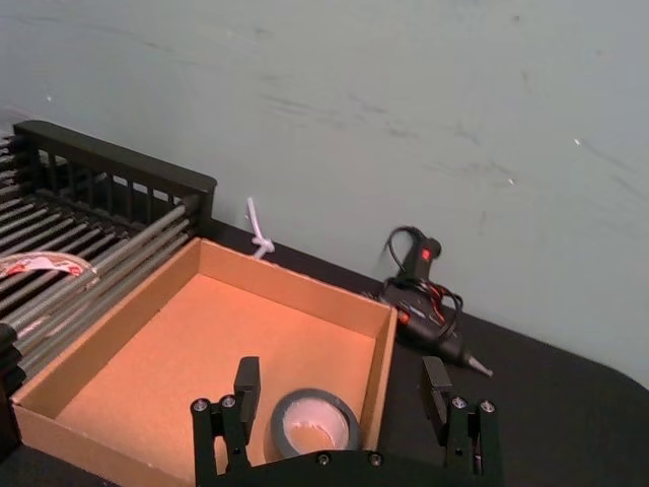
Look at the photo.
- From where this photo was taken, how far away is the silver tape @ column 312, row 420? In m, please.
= 0.279
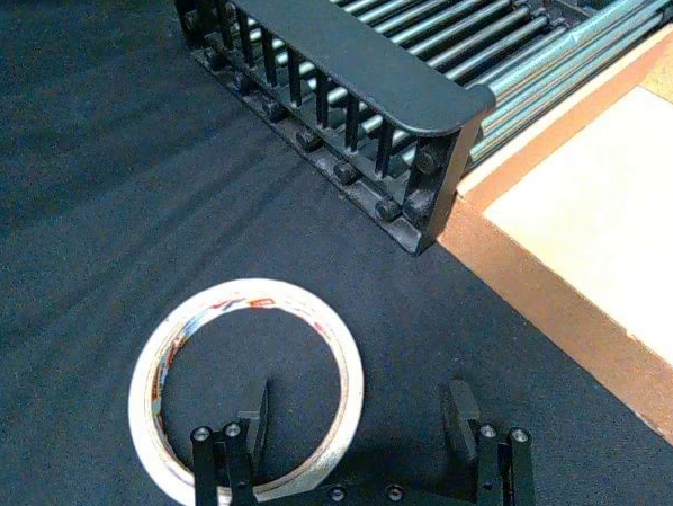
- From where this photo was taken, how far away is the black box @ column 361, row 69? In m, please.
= 0.156
